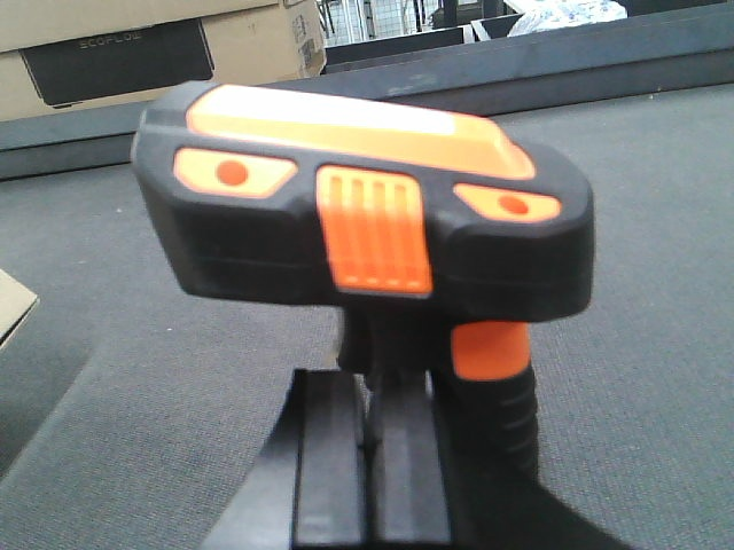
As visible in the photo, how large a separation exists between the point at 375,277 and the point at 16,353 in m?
0.380

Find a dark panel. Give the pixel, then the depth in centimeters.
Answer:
(116, 59), 71.9 centimeters

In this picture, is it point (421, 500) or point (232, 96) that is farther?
point (232, 96)

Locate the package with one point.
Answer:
(13, 311)

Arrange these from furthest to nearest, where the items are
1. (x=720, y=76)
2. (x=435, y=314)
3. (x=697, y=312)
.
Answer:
(x=720, y=76) > (x=697, y=312) > (x=435, y=314)

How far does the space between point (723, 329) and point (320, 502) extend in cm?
31.2

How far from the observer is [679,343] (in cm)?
30.8

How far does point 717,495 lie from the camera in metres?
0.223

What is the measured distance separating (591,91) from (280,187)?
0.683 metres

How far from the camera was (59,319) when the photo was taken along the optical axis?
0.421 meters

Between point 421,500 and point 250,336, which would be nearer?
point 421,500

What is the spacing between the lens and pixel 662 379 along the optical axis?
0.286m

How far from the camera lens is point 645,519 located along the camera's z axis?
220 mm

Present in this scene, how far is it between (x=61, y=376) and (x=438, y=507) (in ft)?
1.164

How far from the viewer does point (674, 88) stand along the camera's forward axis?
2.215ft

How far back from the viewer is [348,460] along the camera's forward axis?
0.079 metres

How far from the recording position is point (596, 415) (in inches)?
10.68

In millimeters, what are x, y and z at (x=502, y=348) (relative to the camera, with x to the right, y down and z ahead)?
(32, 22, 133)

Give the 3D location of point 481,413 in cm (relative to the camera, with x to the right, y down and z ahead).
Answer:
(3.0, 4.1, 14.5)
